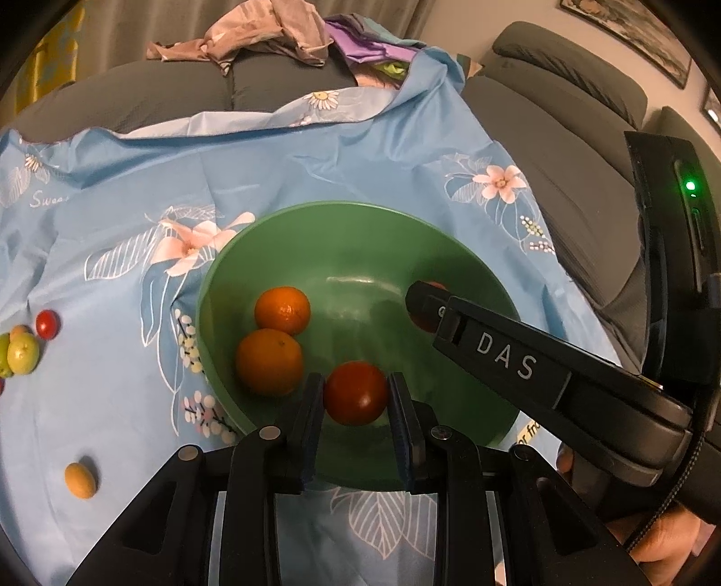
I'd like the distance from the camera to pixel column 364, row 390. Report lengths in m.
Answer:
About 0.105 m from the camera.
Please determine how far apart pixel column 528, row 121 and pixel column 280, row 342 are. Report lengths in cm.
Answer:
roughly 77.2 cm
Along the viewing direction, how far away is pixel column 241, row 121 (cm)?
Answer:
It's 36.3 cm away.
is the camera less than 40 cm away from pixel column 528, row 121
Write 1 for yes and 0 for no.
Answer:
0
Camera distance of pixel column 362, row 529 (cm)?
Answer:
13.4 cm from the camera.
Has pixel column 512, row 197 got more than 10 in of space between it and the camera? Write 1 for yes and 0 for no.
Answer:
1
